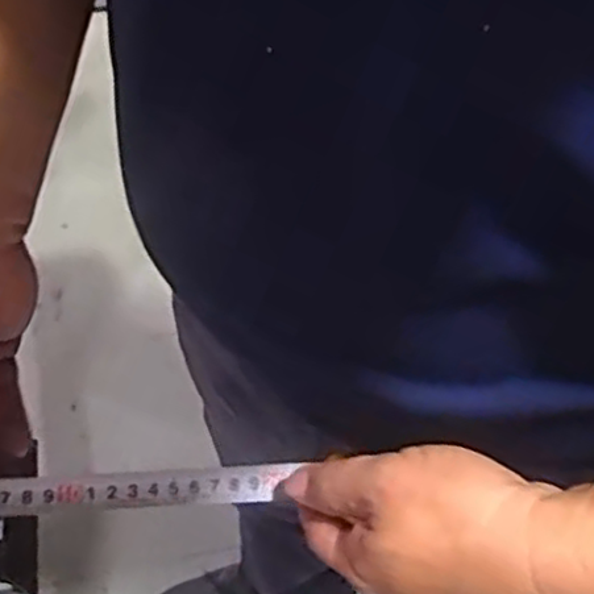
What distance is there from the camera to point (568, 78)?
0.684ft

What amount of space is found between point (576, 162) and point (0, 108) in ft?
0.851

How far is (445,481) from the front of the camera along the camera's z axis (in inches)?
12.93

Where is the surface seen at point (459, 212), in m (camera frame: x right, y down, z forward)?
(0.047, -0.023, 0.254)

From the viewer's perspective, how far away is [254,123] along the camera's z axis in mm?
275

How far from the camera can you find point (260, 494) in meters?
0.424

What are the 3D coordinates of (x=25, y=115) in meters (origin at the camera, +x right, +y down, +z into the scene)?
(-0.118, -0.076, 0.399)

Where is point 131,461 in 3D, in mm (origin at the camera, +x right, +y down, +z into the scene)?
(-273, 274, 1395)

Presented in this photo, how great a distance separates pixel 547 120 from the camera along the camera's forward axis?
0.717ft

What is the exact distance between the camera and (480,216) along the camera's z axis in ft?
0.827

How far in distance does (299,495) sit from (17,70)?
0.220 meters

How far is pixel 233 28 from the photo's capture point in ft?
0.853

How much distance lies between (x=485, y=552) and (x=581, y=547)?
35mm

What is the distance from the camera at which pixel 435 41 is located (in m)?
0.222

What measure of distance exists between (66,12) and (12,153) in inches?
2.57

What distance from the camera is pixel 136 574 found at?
1.273 m
